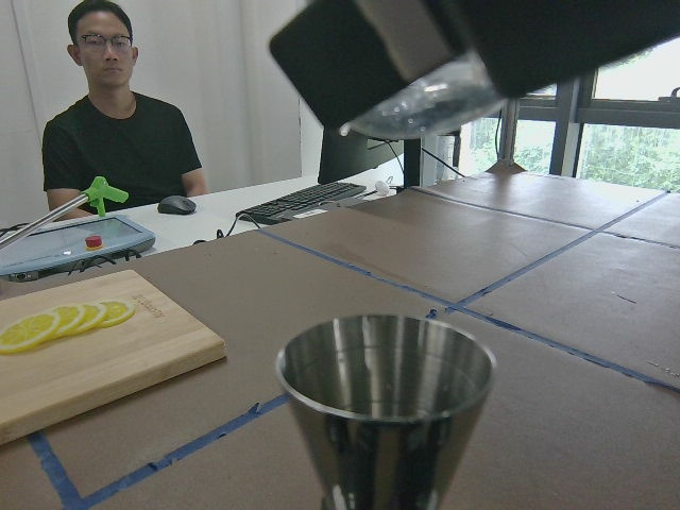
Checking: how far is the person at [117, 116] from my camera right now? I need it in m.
1.59 meters
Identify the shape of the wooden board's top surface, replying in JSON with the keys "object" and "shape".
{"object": "wooden board", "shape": "rectangular"}
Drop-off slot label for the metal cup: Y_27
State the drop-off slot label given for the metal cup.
Slot label Y_27
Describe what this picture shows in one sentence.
A metal cup stands on a brown covered table marked with blue tape, beside a wooden board with lemon slices, while a man sits at a white desk in the background.
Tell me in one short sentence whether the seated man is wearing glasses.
Yes, the seated man is wearing glasses.
